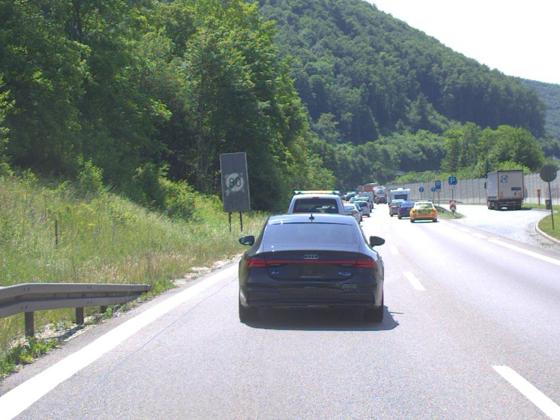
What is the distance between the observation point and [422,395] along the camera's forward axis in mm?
11363

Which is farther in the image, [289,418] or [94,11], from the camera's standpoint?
[94,11]

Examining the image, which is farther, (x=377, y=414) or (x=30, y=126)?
(x=30, y=126)

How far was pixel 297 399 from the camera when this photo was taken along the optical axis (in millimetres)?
11056

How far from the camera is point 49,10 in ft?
175

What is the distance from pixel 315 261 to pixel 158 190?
42.9 metres

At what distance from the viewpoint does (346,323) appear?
18.1 m

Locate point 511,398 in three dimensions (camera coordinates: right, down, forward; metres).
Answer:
(1.86, 1.50, 11.28)

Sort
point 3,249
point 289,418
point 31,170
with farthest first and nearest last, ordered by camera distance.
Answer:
1. point 31,170
2. point 3,249
3. point 289,418

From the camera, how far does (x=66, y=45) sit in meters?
51.6

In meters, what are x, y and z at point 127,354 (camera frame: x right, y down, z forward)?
(-1.57, 1.47, 14.45)

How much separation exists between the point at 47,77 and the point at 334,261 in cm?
3695

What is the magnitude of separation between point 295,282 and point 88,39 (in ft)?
147

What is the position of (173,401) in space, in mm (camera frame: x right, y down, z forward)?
(-820, 1473, 10887)

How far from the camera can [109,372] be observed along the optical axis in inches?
504

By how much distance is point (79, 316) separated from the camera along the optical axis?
62.8 feet

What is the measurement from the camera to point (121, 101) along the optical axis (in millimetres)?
63400

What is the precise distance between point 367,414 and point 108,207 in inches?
1441

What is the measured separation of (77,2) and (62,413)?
4474 cm

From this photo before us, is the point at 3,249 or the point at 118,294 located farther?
the point at 3,249

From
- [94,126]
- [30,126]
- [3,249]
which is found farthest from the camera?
[94,126]

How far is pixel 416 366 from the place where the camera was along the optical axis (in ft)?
44.1

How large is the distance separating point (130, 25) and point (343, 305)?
50876 mm
